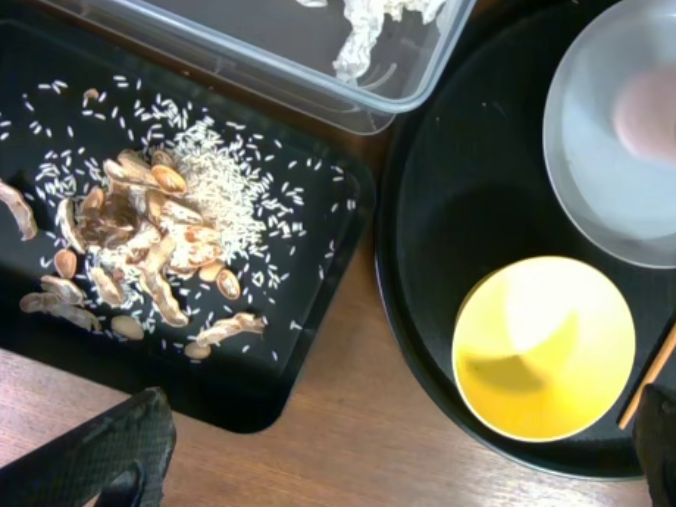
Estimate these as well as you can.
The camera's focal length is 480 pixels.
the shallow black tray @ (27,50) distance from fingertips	34 centimetres
